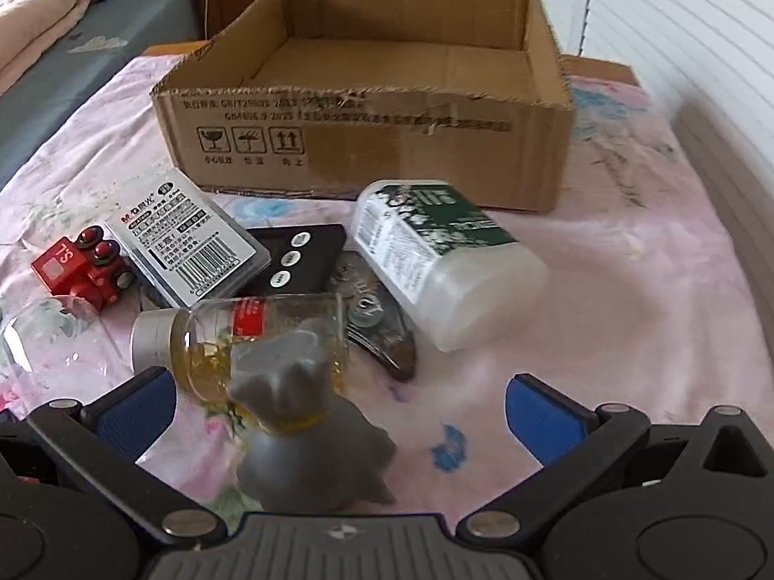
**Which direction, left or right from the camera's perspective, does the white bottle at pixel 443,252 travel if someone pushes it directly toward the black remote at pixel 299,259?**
left

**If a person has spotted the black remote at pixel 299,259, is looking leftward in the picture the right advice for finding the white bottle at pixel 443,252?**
no

